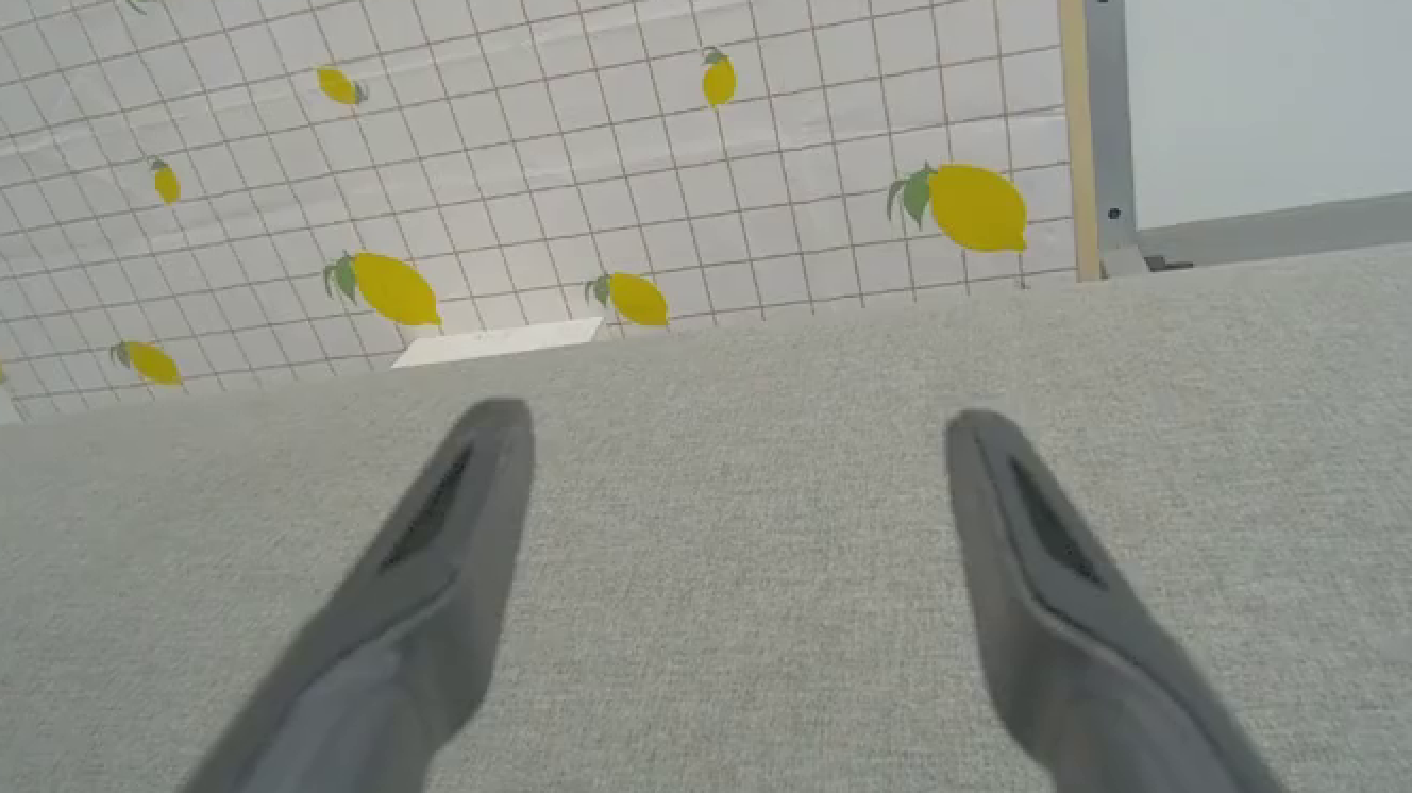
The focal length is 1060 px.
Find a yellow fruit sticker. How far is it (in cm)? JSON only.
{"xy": [968, 196], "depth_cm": 91.7}
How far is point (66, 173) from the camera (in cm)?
108.3
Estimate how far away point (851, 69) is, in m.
0.89
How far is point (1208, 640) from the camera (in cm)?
24.4
